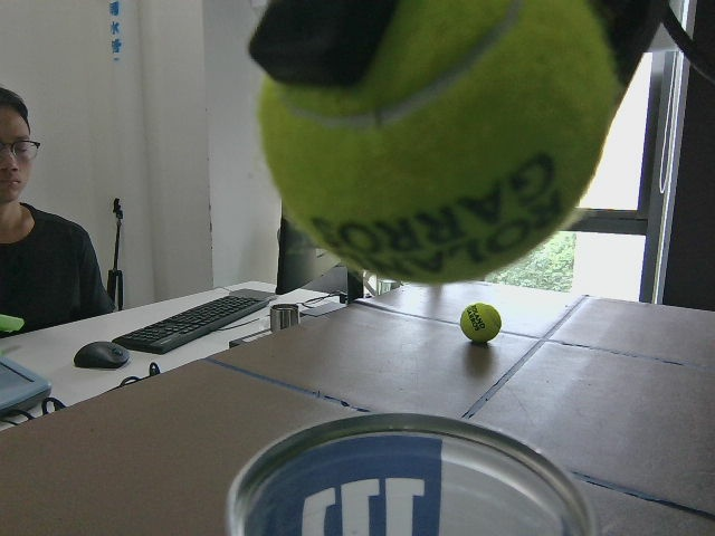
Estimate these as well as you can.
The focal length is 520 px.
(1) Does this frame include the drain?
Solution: no
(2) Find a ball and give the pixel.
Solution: (447,145)
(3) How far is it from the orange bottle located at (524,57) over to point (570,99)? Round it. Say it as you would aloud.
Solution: no orange bottle visible
